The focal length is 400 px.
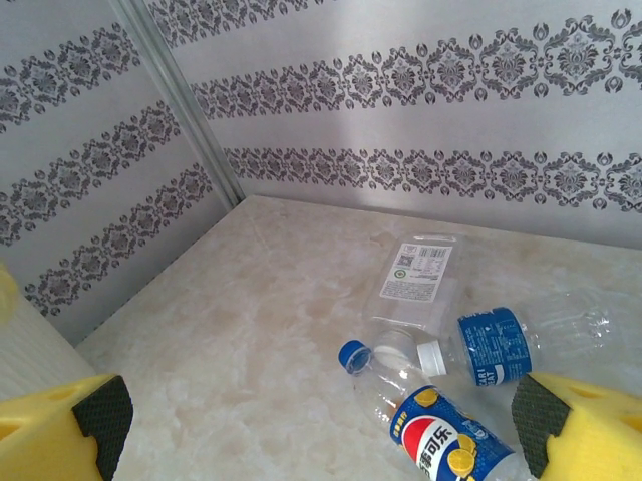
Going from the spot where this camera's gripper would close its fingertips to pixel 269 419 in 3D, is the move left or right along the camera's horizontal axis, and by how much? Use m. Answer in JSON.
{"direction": "left", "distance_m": 0.055}

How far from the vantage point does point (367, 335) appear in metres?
0.452

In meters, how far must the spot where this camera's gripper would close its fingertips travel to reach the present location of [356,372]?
0.301

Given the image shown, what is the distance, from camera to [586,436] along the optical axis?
0.070 metres

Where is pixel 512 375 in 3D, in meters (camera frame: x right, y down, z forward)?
(0.160, 0.110, 0.329)

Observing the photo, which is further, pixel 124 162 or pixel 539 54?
pixel 124 162

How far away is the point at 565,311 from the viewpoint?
0.394 meters

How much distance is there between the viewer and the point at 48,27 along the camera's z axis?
579mm

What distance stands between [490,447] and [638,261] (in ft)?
0.933

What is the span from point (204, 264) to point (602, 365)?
1.879ft

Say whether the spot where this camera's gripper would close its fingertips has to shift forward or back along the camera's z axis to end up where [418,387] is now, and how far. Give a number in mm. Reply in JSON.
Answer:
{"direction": "forward", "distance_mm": 239}

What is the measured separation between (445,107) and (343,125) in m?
0.160

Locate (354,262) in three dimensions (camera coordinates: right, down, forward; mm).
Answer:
(47, 24, 560)

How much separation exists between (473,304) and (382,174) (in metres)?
0.245

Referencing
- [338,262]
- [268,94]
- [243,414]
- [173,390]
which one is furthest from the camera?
[268,94]

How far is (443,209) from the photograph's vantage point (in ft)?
1.860

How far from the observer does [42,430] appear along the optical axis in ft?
0.216

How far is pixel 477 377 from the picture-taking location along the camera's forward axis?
0.334m

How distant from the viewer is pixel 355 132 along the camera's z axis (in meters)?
0.572

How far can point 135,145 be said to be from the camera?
70.5 cm

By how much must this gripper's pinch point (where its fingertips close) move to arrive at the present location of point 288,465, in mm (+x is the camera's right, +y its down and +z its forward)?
(-31, 171, 272)

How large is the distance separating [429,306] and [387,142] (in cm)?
25.9

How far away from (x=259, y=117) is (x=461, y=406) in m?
0.537

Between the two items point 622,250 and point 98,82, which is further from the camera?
point 98,82

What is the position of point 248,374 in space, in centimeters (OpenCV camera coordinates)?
(-8.6, 15.3, 46.6)

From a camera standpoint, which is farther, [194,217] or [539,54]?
[194,217]

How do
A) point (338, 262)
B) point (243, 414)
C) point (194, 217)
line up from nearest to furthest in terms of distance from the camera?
point (243, 414)
point (338, 262)
point (194, 217)
